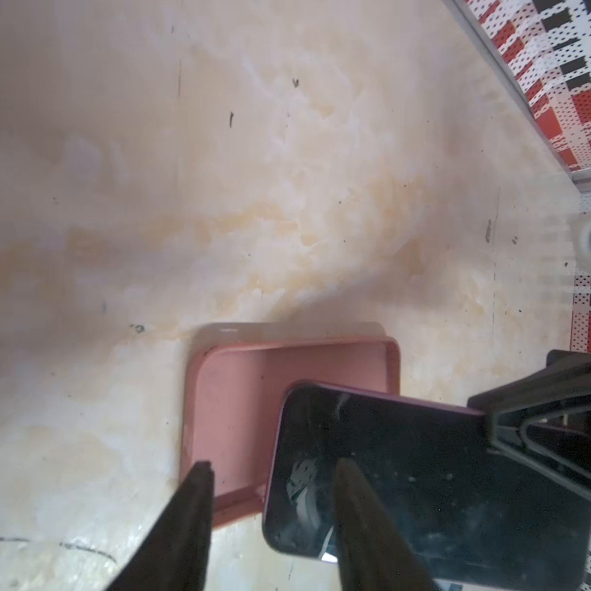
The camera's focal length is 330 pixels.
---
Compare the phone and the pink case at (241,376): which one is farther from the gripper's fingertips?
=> The phone
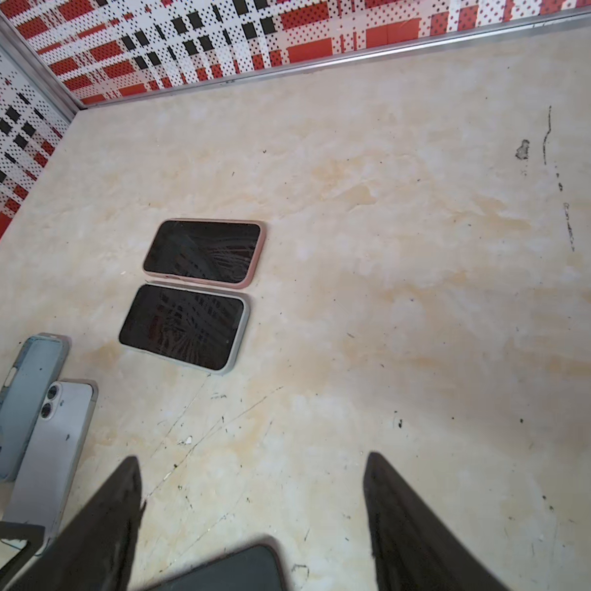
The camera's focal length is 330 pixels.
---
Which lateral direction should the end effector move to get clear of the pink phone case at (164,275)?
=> Right
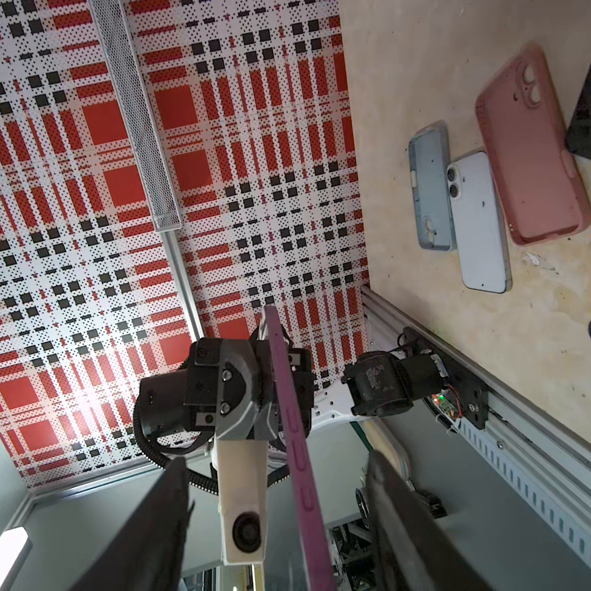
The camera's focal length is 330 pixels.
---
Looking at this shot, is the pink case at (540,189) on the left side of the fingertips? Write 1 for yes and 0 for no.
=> 0
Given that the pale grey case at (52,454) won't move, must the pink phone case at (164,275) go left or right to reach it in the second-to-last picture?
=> Left
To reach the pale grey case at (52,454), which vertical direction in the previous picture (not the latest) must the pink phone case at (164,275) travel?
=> Down
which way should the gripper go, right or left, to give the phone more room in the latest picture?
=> Left
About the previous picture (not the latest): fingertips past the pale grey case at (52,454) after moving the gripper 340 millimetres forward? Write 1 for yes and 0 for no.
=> 1
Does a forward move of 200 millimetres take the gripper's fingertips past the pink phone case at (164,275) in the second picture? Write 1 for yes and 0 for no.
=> 0
